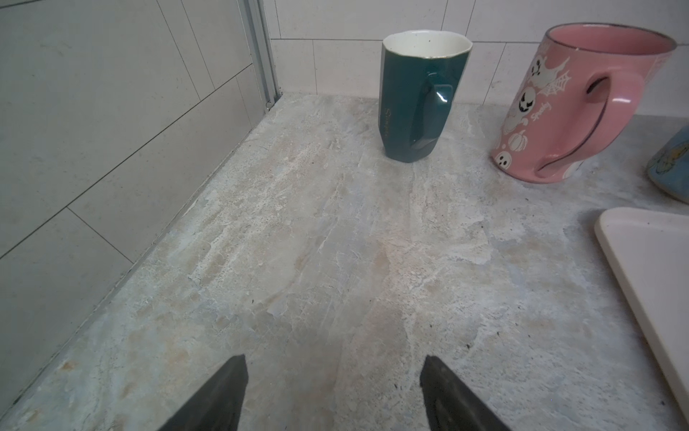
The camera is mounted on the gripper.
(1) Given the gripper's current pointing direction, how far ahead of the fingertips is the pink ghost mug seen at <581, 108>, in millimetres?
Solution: In the pointing direction, the distance still to close between the jaws and the pink ghost mug seen at <581, 108> is 161 mm.
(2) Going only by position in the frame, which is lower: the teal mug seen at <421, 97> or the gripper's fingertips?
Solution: The gripper's fingertips are lower in the frame.
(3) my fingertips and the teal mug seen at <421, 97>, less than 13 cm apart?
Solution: no
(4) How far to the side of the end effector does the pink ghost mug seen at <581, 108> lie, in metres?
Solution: Laterally, the pink ghost mug seen at <581, 108> lies away from the gripper tips by 0.214 m right.
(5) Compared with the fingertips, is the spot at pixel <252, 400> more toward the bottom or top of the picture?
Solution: The spot at pixel <252, 400> is closer to the bottom edge than the fingertips.
